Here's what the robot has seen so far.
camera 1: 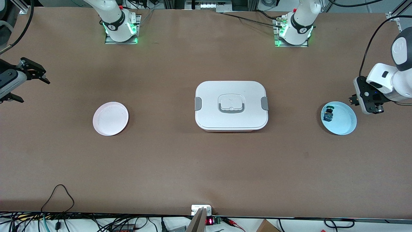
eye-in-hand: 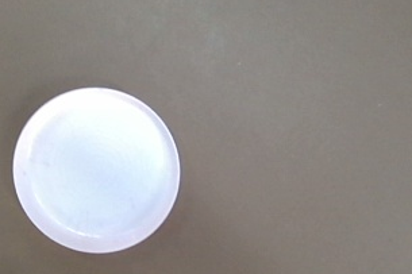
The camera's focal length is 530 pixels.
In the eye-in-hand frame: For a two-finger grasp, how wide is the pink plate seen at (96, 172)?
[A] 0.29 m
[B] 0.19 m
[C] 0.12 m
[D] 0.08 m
B

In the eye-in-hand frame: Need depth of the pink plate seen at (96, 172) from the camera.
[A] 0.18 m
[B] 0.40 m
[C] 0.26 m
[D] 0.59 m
D

